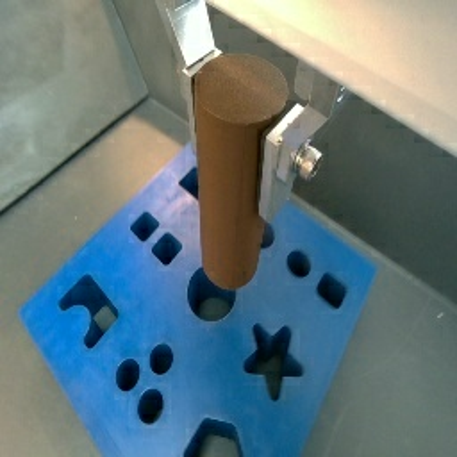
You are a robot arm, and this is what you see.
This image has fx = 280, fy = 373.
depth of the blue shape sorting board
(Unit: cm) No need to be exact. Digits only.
22
